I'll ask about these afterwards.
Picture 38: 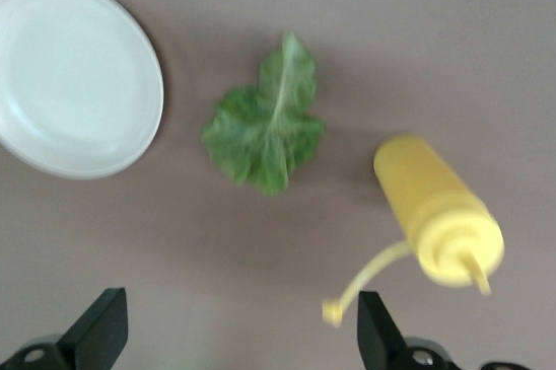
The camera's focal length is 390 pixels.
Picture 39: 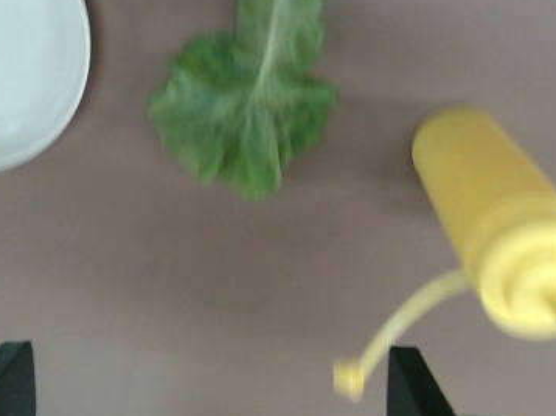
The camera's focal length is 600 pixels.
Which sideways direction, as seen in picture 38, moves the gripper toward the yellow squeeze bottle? Right.
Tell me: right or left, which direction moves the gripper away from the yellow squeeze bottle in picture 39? Left.
